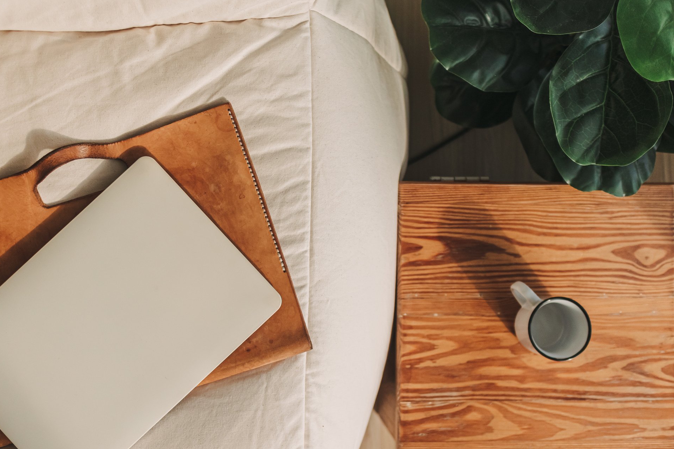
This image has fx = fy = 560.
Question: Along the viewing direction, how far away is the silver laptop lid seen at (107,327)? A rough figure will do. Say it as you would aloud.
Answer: sixty centimetres

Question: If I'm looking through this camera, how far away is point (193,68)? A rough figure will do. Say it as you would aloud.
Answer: sixty-four centimetres

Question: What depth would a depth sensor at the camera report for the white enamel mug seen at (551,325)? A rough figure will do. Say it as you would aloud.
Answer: sixty-seven centimetres

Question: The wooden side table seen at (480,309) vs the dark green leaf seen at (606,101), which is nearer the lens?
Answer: the dark green leaf

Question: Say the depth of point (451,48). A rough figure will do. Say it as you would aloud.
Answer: sixty-two centimetres

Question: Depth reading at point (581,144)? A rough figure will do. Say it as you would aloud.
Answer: fifty-four centimetres

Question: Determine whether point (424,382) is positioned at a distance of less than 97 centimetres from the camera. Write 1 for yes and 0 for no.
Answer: 1

